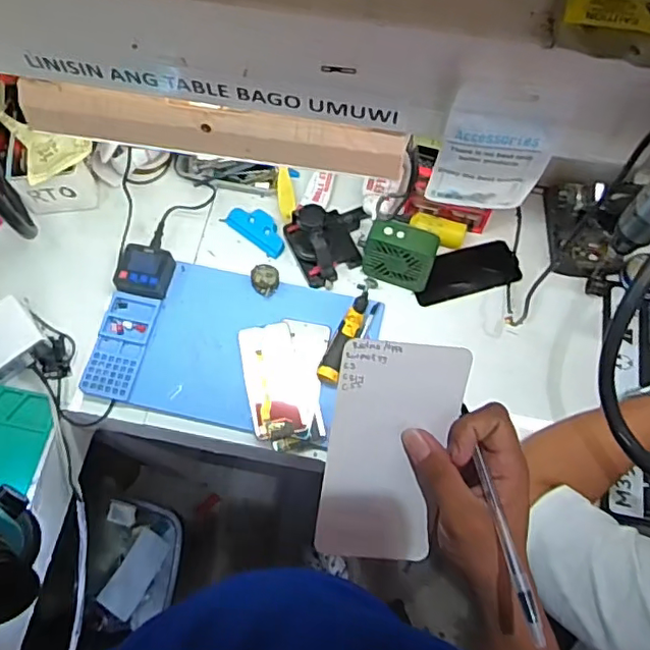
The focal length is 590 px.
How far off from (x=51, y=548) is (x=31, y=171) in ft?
1.767

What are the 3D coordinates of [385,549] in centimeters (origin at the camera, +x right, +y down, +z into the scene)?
(4.5, 16.6, 44.0)

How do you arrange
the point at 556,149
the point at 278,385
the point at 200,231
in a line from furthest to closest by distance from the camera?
1. the point at 200,231
2. the point at 278,385
3. the point at 556,149

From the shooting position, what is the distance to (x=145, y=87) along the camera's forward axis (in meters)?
0.444

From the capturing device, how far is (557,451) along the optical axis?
73.0 centimetres

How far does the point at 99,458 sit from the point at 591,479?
1059 millimetres

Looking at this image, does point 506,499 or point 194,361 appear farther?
point 194,361

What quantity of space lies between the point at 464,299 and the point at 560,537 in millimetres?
356

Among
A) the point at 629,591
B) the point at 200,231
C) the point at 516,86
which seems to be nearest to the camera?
the point at 516,86

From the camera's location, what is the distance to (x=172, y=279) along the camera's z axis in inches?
33.87

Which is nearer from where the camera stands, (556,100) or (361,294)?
(556,100)

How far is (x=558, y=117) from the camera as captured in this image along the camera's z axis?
388mm

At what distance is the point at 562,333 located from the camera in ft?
2.736

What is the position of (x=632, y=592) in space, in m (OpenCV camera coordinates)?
(0.297, 0.258, 0.573)

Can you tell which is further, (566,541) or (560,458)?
(560,458)

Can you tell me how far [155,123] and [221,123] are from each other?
0.056 m

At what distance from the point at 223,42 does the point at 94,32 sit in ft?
0.312

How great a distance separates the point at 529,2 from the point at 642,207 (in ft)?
0.541

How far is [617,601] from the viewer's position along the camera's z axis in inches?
22.71

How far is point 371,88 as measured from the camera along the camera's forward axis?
403 mm

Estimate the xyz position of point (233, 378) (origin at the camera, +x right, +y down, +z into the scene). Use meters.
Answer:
(-0.125, 0.073, 0.812)

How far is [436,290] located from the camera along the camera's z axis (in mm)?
858

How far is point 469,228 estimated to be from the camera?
2.942 feet
